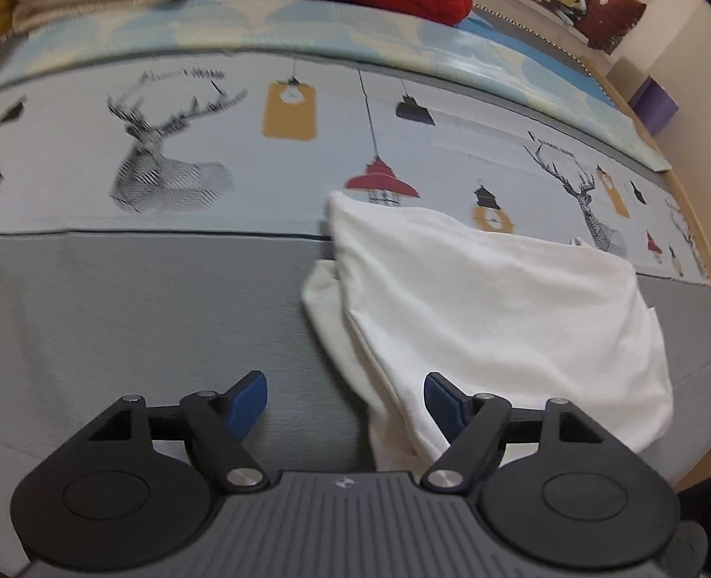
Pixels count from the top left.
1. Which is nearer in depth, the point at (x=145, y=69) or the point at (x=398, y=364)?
the point at (x=398, y=364)
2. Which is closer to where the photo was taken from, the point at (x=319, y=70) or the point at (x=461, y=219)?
the point at (x=461, y=219)
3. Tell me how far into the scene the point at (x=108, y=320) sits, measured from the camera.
217 millimetres
